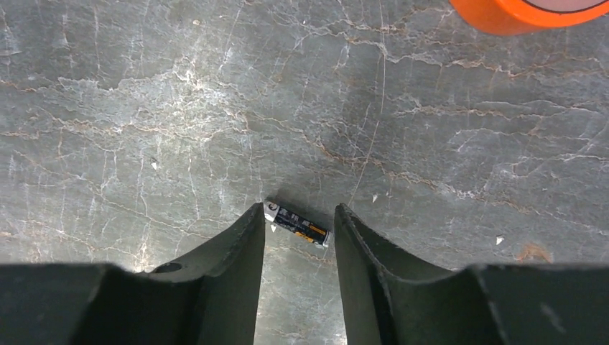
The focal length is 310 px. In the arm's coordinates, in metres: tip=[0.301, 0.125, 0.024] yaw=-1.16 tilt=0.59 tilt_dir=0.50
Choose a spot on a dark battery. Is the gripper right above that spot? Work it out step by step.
Dark battery: pixel (280, 215)
Spot straight below the gripper: (301, 195)
Offset right in the picture ≈ -0.011 m
Offset up in the picture ≈ -0.010 m
Picture right, in the arm's axes = (cos(yaw), sin(yaw)) = (cos(-1.16), sin(-1.16)) = (0.399, -0.917)
Picture up, in the arm's axes = (-sin(yaw), cos(yaw)) = (0.917, 0.399)
Move = offset right × picture right + offset up × picture up = -0.011 × (0.399, -0.917) + (-0.010) × (0.917, 0.399) = (-0.014, 0.006) m
New position = tip + move = (0.301, 0.125) + (-0.014, 0.006) = (0.287, 0.131) m
Length of the move = √((-0.014)² + 0.006²) = 0.015 m
Lined up (within 0.02 m)? 0.015 < 0.02, so yes
